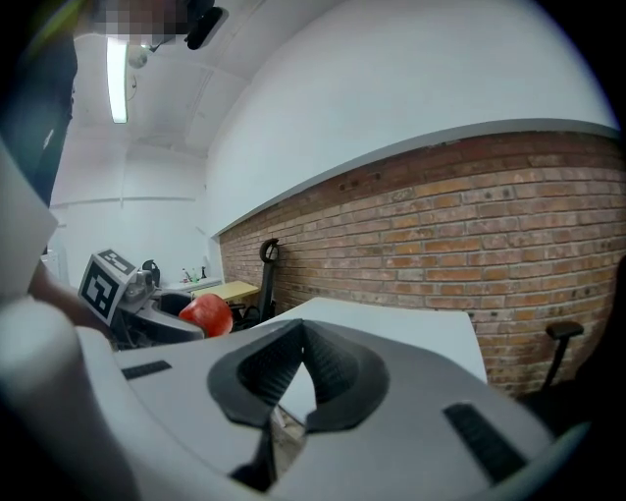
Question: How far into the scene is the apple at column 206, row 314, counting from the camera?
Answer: 16.4 cm.

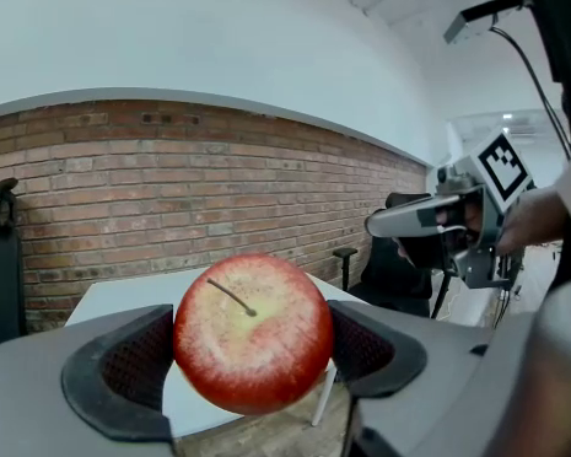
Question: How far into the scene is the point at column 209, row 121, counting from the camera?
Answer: 63.7 cm.

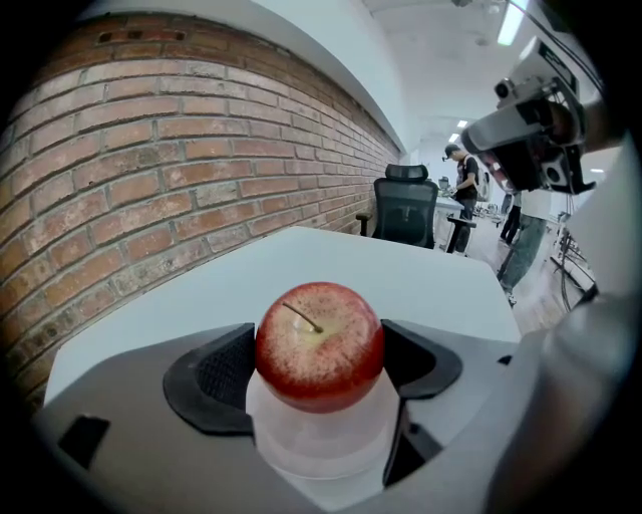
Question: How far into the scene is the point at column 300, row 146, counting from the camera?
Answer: 48.6 cm.

